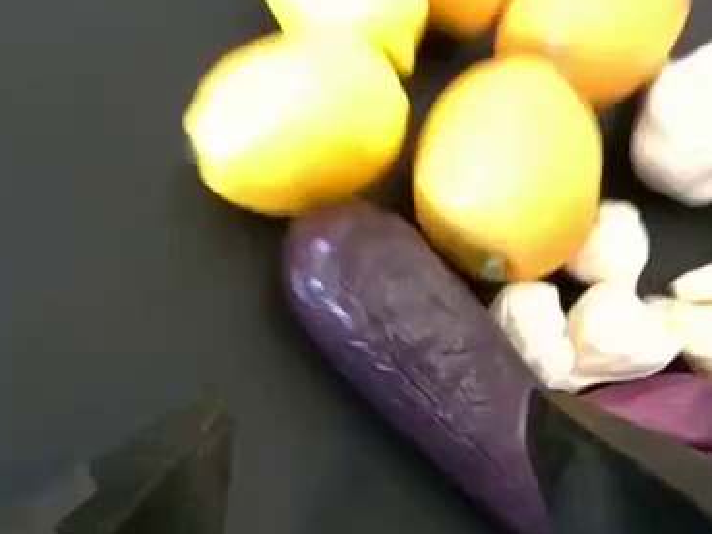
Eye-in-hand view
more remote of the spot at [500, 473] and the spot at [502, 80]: the spot at [502, 80]
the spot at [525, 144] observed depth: 17.6 cm
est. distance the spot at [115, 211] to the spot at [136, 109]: 3.9 cm
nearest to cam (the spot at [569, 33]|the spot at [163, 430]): the spot at [163, 430]
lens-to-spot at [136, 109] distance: 21.0 cm
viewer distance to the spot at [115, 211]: 19.3 cm
